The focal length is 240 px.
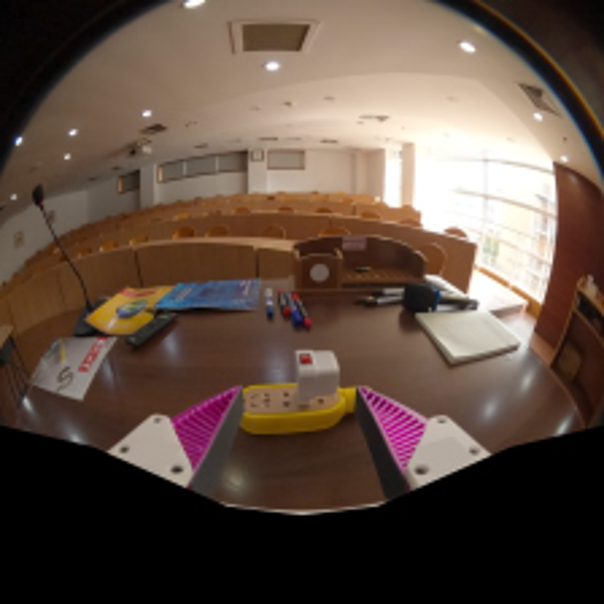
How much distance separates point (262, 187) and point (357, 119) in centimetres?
373.7

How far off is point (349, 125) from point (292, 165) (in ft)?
9.60

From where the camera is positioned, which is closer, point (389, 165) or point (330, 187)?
point (389, 165)

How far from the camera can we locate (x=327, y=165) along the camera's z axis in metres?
6.02

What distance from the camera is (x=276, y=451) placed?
0.24 meters

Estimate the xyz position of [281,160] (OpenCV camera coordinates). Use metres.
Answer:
(-0.589, -4.010, 5.859)

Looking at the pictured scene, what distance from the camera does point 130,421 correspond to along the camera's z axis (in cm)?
23.9

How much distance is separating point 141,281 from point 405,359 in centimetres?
297.0

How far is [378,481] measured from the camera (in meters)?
0.19

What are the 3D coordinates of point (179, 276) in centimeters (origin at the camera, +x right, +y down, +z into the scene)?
(-131.6, -26.5, 227.5)

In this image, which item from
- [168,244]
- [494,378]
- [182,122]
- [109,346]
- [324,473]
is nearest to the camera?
[324,473]

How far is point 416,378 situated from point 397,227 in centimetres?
236.0

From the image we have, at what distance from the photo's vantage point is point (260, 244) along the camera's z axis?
194.6 centimetres

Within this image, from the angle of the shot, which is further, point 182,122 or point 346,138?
point 346,138

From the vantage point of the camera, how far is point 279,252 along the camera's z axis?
5.940 feet

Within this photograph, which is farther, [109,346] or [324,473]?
[109,346]

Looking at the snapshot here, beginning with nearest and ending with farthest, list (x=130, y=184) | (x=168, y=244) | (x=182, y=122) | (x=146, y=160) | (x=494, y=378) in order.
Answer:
(x=494, y=378)
(x=168, y=244)
(x=182, y=122)
(x=146, y=160)
(x=130, y=184)

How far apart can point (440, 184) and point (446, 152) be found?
0.91 m

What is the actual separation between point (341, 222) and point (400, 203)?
3.72m

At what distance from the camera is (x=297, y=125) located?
3.45m

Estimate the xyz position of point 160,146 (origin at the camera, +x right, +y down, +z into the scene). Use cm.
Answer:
(-291.6, -316.6, 334.3)

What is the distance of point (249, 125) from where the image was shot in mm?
3231

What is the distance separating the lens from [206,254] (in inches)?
81.86
